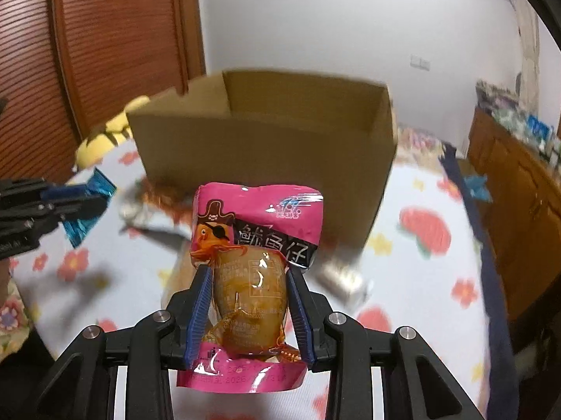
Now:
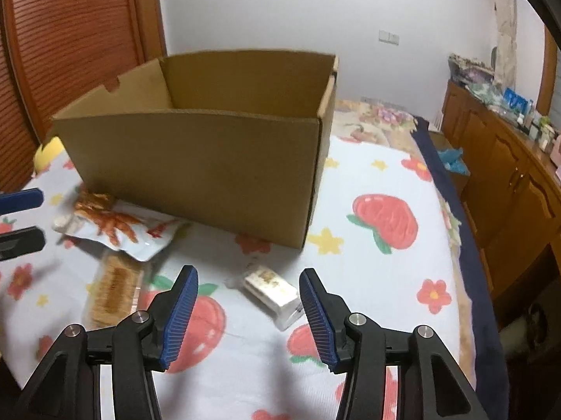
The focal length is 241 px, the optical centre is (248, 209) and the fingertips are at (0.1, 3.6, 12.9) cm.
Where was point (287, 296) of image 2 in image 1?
[356, 282]
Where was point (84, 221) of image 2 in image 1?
[154, 211]
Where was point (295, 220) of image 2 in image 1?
[360, 221]
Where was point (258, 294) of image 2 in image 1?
[331, 281]
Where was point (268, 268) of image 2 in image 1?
[339, 259]
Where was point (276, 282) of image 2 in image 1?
[347, 271]
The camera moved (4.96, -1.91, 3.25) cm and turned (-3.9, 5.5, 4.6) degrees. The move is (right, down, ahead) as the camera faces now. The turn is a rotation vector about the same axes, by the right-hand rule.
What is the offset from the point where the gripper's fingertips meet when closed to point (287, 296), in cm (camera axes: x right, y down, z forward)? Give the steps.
In image 1: (356, 282)
Lens distortion: too large to triangulate
Depth by eye ≈ 16.3 cm
Right of the camera ≈ 2.8 cm
Down from the camera ≈ 6.2 cm
Offset = (right, down, depth) - fingertips = (2.8, 6.2, 16.3) - (0.1, 3.6, 12.9) = (2.7, 2.6, 3.4) cm
Is that point where the fingertips would close? no
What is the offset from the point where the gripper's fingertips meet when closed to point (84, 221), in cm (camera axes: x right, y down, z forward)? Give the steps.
In image 1: (154, 211)
Lens distortion: too large to triangulate
Depth by eye ≈ 22.7 cm
Right of the camera ≈ -18.5 cm
Down from the camera ≈ 1.4 cm
Offset = (right, down, depth) - fingertips = (-18.5, 1.4, 22.7) - (0.1, 3.6, 12.9) = (-18.6, -2.2, 9.8) cm
Is that point where the fingertips would close? no
